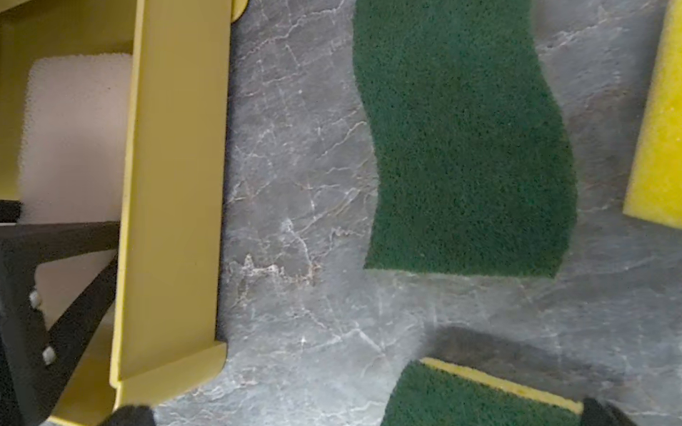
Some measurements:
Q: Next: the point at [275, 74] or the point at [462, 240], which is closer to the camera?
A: point at [462, 240]
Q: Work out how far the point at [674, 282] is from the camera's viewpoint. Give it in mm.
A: 158
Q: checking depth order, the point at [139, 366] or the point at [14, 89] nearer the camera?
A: point at [139, 366]
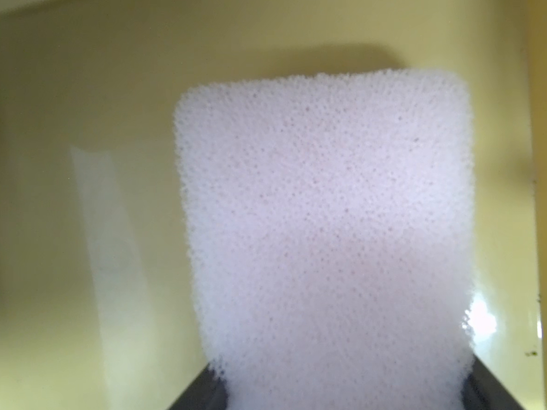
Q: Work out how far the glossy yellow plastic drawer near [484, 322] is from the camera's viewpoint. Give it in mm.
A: 98
